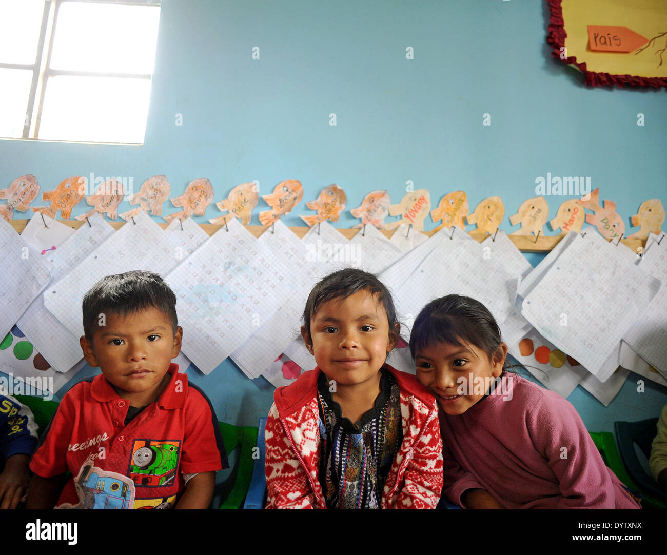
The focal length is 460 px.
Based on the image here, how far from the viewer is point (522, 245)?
1290mm

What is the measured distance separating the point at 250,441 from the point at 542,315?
85cm

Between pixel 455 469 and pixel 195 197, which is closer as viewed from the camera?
pixel 455 469

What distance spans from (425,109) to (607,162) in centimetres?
57

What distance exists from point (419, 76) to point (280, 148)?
482 millimetres

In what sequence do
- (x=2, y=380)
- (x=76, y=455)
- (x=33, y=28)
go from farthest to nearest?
(x=33, y=28)
(x=2, y=380)
(x=76, y=455)

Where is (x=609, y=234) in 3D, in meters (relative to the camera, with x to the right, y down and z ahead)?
(0.80, -0.12, 1.32)

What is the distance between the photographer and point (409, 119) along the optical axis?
137 centimetres

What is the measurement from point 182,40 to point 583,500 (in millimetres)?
1574

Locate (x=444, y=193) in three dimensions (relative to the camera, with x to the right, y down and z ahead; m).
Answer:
(0.32, -0.24, 1.33)

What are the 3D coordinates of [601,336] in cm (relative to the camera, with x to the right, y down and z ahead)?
(74, 16, 126)

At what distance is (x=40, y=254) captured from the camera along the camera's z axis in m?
1.26

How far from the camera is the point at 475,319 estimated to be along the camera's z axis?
1026mm

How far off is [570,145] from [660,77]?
1.15ft

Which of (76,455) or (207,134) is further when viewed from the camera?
(207,134)

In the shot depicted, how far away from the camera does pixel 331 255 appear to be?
4.19ft

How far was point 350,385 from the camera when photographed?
3.26ft

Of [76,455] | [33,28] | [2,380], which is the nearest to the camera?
[76,455]

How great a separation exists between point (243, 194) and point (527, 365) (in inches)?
36.4

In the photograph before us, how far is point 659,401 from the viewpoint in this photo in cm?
127

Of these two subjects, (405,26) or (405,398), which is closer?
(405,398)

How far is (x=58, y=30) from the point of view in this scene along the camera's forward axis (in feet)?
4.74

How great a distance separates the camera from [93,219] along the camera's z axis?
1.28 m
